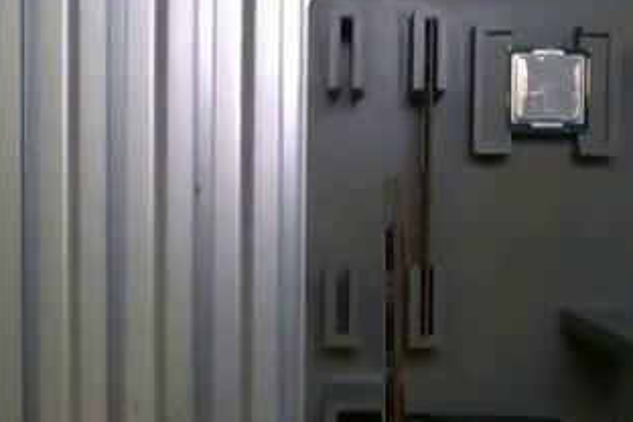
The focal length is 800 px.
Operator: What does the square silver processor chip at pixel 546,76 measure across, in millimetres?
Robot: 34 millimetres
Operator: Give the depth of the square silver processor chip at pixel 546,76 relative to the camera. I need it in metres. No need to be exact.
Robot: 0.35 metres
